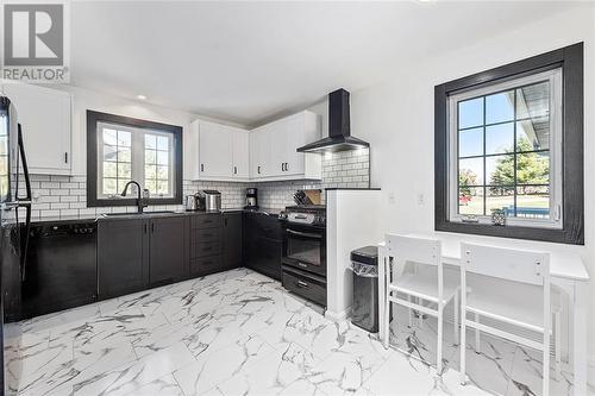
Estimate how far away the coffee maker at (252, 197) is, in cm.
449.2
